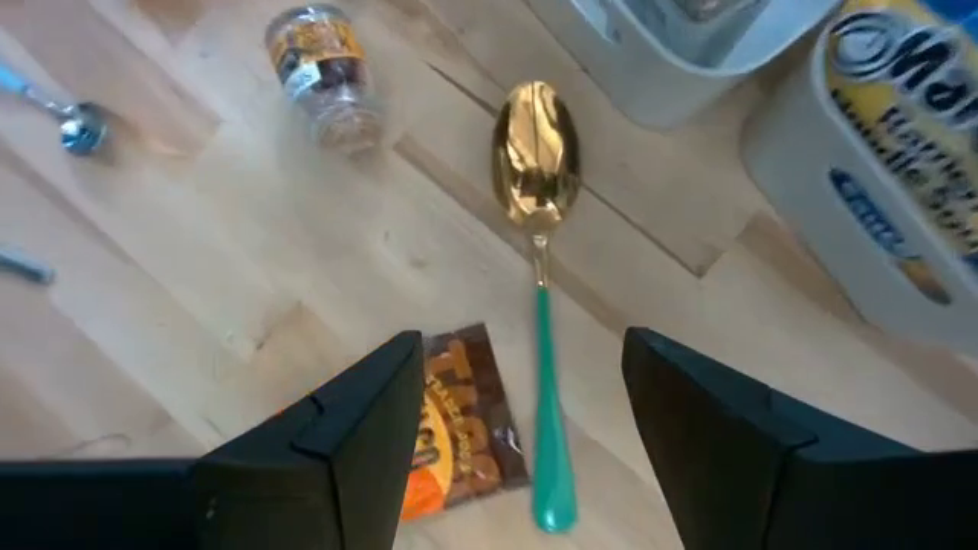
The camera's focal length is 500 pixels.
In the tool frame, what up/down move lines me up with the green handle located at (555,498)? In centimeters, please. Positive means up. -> -12.2
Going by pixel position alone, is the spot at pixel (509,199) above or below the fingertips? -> above
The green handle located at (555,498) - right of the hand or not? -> yes
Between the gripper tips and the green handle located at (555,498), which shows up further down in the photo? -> the green handle located at (555,498)
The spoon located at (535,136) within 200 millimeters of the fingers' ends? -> yes
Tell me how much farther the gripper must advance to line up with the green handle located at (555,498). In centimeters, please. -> 8.2
